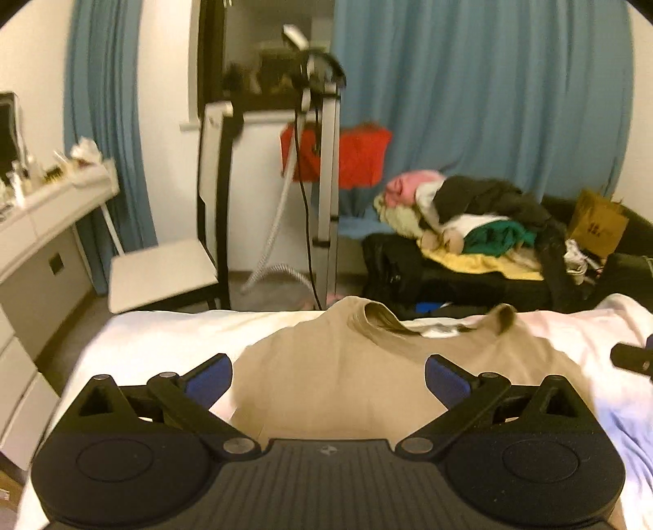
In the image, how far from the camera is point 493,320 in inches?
15.69

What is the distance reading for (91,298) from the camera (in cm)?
137.7

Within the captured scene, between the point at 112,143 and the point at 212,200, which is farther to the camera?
the point at 112,143

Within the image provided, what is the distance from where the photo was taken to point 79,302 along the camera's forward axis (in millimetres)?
1283

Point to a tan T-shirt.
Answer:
(347, 367)

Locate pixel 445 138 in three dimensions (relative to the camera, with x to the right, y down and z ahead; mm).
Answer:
(509, -634, 1161)

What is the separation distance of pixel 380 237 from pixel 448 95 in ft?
2.34

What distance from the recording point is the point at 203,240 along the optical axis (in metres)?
1.15

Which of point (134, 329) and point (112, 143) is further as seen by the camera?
point (112, 143)

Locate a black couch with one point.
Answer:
[469, 277]

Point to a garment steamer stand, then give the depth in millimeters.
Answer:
(323, 163), 754 millimeters

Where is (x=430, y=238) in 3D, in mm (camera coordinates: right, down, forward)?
(348, -157, 1003)

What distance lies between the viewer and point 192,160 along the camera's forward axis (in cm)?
126.5

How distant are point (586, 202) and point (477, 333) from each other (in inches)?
54.29

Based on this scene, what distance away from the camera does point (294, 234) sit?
1.41m

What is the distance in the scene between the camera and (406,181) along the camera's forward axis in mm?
1072

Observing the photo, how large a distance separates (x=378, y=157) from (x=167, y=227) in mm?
1129

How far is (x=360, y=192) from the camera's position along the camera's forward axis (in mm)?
1236

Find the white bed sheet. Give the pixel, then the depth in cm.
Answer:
(163, 338), 35.2 cm

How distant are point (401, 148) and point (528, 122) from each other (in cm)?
64.9

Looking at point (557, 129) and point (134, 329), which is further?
point (557, 129)

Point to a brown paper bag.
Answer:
[598, 224]

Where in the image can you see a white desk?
(49,212)
